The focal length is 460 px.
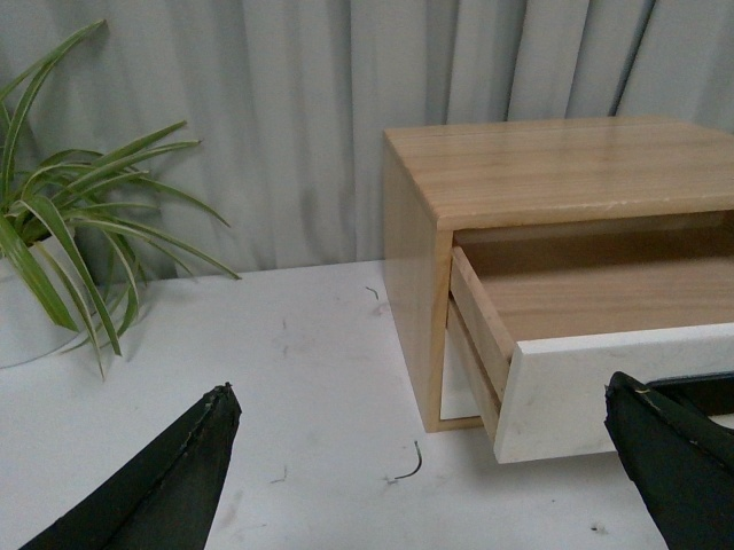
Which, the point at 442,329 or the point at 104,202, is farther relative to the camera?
the point at 104,202

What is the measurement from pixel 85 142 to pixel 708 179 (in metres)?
0.63

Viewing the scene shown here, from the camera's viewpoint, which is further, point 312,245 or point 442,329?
point 312,245

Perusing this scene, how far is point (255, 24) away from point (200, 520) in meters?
0.52

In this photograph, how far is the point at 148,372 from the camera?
1.589 ft

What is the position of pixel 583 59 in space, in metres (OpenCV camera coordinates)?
(0.260, -0.268, 0.546)

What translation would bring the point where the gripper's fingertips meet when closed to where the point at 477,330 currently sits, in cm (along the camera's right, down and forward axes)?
(5.6, 0.7, 16.6)

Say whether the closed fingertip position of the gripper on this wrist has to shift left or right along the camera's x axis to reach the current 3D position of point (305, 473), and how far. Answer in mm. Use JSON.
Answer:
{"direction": "left", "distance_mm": 59}

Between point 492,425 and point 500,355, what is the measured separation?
45mm

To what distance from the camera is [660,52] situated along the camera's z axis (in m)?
0.53

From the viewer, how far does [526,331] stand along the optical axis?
32.7 cm

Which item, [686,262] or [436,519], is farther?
[686,262]

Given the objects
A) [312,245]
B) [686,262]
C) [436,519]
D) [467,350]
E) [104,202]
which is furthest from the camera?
[312,245]

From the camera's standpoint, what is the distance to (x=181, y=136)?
541 mm

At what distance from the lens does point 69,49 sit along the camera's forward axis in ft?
1.57

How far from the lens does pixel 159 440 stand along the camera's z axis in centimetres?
7.9

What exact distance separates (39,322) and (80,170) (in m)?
0.18

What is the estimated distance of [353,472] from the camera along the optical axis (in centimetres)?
37.5

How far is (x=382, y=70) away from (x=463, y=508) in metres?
0.46

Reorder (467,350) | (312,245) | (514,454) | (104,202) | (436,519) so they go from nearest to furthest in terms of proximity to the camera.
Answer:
(514,454), (467,350), (436,519), (104,202), (312,245)

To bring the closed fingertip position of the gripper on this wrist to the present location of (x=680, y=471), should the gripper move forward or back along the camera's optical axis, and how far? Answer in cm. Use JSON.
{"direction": "back", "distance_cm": 2.2}

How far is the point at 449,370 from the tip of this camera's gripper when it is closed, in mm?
275

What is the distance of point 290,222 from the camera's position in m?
0.63

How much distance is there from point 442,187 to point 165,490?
0.30 m

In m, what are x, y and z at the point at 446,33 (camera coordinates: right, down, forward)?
(0.092, -0.285, 0.523)

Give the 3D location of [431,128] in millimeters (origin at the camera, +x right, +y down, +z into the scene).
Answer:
(71, -168, 501)

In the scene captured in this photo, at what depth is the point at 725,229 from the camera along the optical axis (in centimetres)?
45.6
